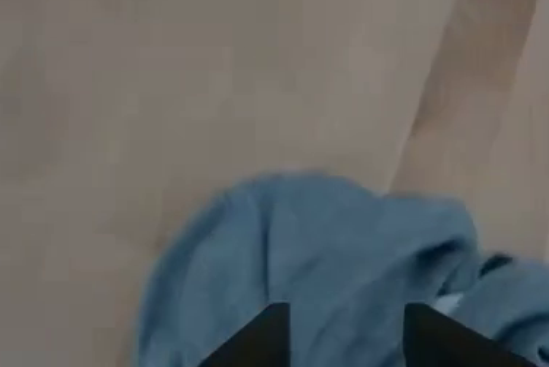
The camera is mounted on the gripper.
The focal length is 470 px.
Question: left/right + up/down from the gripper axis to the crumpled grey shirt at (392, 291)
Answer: right: 23 millimetres, down: 25 millimetres

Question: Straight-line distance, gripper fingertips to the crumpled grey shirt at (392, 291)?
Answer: 80 millimetres

